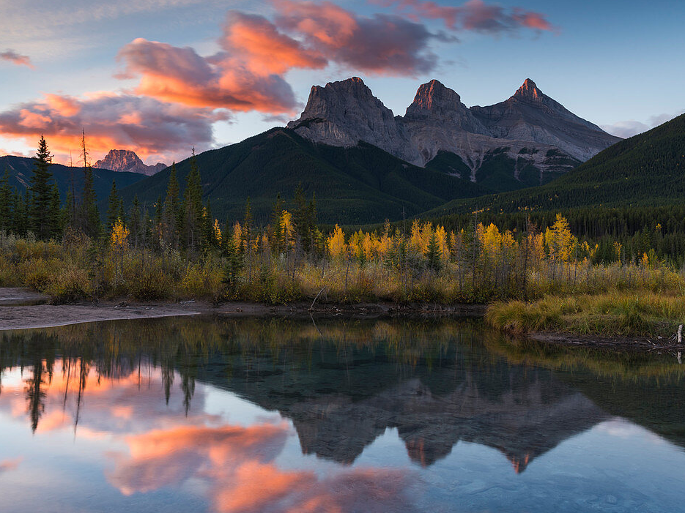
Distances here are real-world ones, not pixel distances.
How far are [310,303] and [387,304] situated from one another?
510cm

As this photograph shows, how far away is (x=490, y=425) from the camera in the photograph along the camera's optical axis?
30.5ft

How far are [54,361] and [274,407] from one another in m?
7.21

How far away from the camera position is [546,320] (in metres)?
22.0

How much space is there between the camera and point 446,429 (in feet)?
29.5

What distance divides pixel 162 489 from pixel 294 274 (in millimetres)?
25455

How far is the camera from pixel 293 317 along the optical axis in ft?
90.0

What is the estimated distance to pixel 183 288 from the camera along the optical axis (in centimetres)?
3038

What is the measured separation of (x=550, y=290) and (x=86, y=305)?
27310 millimetres

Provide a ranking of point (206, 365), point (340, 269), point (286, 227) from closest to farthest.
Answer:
point (206, 365) → point (340, 269) → point (286, 227)

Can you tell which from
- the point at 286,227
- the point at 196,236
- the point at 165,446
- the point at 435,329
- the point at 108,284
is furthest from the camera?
the point at 286,227

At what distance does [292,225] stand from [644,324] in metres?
57.2

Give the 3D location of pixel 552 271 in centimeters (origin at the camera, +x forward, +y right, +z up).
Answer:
(3512, 1490, -111)

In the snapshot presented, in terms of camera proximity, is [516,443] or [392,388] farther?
[392,388]

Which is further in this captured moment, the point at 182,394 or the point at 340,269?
the point at 340,269

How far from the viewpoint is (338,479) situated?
6699 millimetres

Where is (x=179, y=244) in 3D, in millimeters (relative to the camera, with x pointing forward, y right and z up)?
(46767, -15830, 1121)

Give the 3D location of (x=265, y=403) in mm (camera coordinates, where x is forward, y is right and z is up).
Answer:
(10409, -1655, -3167)

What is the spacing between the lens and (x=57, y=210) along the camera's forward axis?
2304 inches

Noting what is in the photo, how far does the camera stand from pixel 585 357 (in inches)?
660

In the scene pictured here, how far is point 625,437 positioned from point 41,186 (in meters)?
57.4

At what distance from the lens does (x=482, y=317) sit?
1167 inches

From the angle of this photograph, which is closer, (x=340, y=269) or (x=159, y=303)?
(x=159, y=303)
